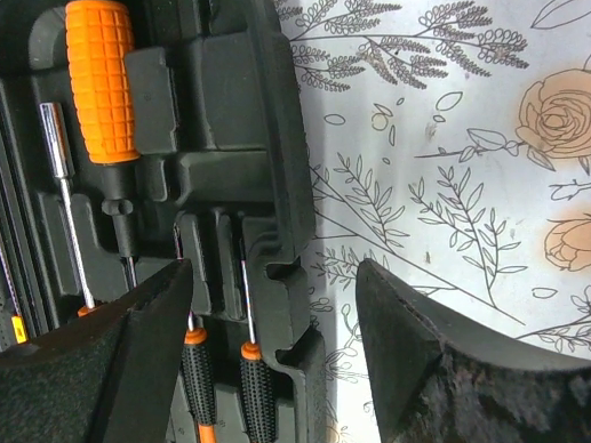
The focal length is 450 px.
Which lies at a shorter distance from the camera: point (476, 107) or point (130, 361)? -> point (130, 361)
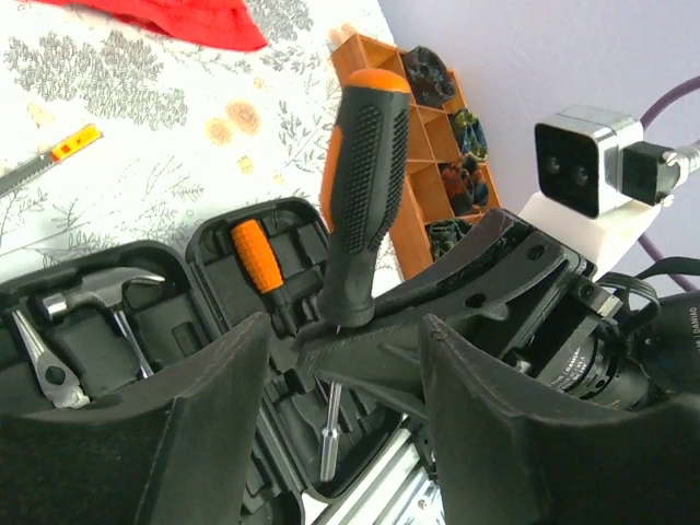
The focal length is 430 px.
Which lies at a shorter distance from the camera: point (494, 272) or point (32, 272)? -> point (494, 272)
